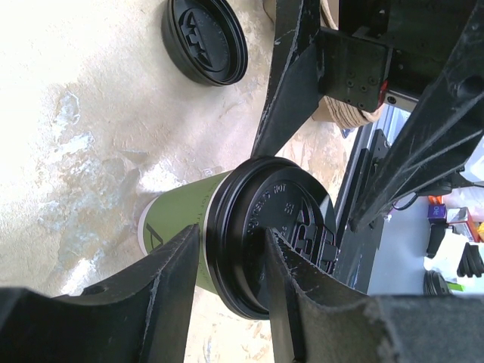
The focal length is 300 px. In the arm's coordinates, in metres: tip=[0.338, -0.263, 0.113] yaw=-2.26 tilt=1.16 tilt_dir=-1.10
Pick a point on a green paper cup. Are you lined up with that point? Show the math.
Green paper cup: at (268, 192)
Going straight down, the gripper lands at: (230, 232)
Gap right in the picture: about 0.012 m
Gap up in the picture: about 0.020 m
Picture right, in the arm's axes = (cos(yaw), sin(yaw)) = (cos(-2.26), sin(-2.26)) = (-0.636, -0.772)
Picture up, in the arm's axes = (-sin(yaw), cos(yaw)) = (0.772, -0.636)
Move = gap right * picture right + gap up * picture up = 0.012 * (-0.636, -0.772) + 0.020 * (0.772, -0.636) = (0.008, -0.022) m
Target = tip + move = (0.338, -0.263) + (0.008, -0.022) = (0.346, -0.285) m
Distance to move = sqrt(0.008^2 + (-0.022)^2) = 0.023 m
Lined up (within 0.02 m)? 0.023 >= 0.02, so no
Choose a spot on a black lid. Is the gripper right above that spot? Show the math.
Black lid: at (204, 41)
Going straight down, the gripper lands at: (230, 232)
Gap right in the picture: about 0.045 m, after correcting for the viewing angle (in raw pixels, the point is left of the landing spot)
Gap up in the picture: about 0.173 m
Picture right, in the arm's axes = (cos(yaw), sin(yaw)) = (cos(-2.26), sin(-2.26)) = (-0.636, -0.772)
Picture up, in the arm's axes = (-sin(yaw), cos(yaw)) = (0.772, -0.636)
Move = gap right * picture right + gap up * picture up = 0.045 * (-0.636, -0.772) + 0.173 * (0.772, -0.636) = (0.105, -0.145) m
Target = tip + move = (0.338, -0.263) + (0.105, -0.145) = (0.443, -0.408) m
Distance to move = sqrt(0.105^2 + (-0.145)^2) = 0.179 m
Lined up (within 0.02 m)? 0.179 >= 0.02, so no
